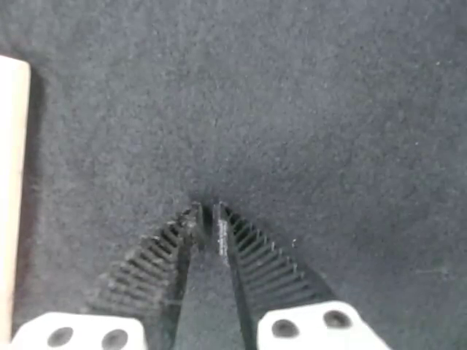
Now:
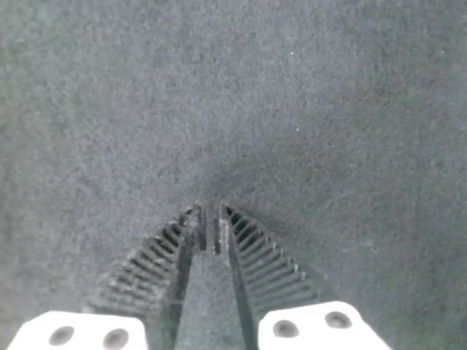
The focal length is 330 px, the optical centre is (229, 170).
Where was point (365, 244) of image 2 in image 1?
[442, 271]
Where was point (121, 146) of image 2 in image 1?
[235, 113]
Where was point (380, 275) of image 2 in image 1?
[445, 303]
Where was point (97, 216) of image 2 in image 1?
[188, 180]
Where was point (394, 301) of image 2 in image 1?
[448, 329]
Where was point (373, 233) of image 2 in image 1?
[452, 262]
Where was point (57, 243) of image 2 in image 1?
[138, 197]
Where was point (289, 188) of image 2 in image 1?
[388, 199]
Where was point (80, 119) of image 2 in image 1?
[201, 72]
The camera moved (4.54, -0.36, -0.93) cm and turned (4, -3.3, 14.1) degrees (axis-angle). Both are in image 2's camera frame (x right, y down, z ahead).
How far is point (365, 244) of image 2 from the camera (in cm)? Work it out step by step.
Match in image 1: (442, 271)
Lens distortion: small
With the camera's turn undone = (442, 271) rotated by (-4, 3.3, -14.1) degrees = (497, 240)
Parallax in x = 497 - 365 = 132 px
Pixels from centre = 497 - 229 = 268 px
Depth = (focal length · move right - pixels from centre · move ahead) / parallax = (330 · 4.54 - 268 · (-0.93)) / 132 = (1498.2 - (-249.24)) / 132 = 1747.44 / 132 = 13.2 cm
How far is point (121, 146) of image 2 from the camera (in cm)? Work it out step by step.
Match in image 1: (235, 113)
Lens distortion: small
With the camera's turn undone = (235, 113) rotated by (-4, 3.3, -14.1) degrees = (243, 134)
Parallax in x = 243 - 121 = 122 px
Pixels from centre = 243 - 229 = 14 px
Depth = (focal length · move right - pixels from centre · move ahead) / parallax = (330 · 4.54 - 14 · (-0.93)) / 122 = (1498.2 - (-13.02)) / 122 = 1511.22 / 122 = 12.4 cm
